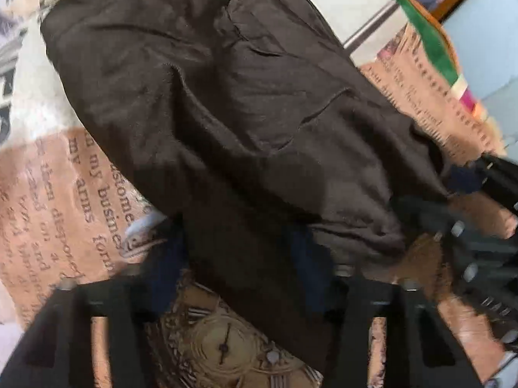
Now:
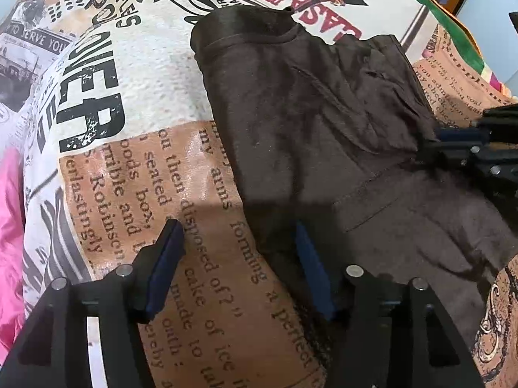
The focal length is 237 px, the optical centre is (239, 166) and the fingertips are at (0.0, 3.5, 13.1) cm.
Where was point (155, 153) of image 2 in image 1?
[33, 161]
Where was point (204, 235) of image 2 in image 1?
[71, 245]
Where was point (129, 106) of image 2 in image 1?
[15, 116]
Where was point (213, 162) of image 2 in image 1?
[79, 172]
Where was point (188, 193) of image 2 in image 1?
[57, 202]
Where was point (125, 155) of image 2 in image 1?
[9, 163]
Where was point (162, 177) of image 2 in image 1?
[37, 184]
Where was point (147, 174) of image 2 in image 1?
[26, 181]
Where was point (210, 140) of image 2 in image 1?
[79, 149]
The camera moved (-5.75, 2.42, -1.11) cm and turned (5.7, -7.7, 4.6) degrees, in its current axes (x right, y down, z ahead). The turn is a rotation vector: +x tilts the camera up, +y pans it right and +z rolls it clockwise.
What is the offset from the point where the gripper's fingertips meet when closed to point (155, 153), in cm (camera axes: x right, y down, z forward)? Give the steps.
Match in image 1: (33, 161)
Lens distortion: too large to triangulate
Depth ≈ 11.9 cm
Right of the camera ≈ -4.4 cm
Down from the camera ≈ -0.7 cm
Offset = (right, down, depth) - fingertips = (-4.4, -0.7, 11.9) - (0.0, 3.5, 13.1) = (-4.4, -4.2, -1.2) cm
Between the fingers? no
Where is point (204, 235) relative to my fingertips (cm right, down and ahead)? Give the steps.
Match in image 1: (71, 245)
Lens distortion: too large to triangulate
Depth ≈ 11.5 cm
Right of the camera ≈ -1.8 cm
Down from the camera ≈ 3.5 cm
Offset = (right, down, depth) - fingertips = (-1.8, 3.5, 11.5) - (0.0, 3.5, 13.1) = (-1.8, 0.0, -1.6) cm
Between the fingers? yes
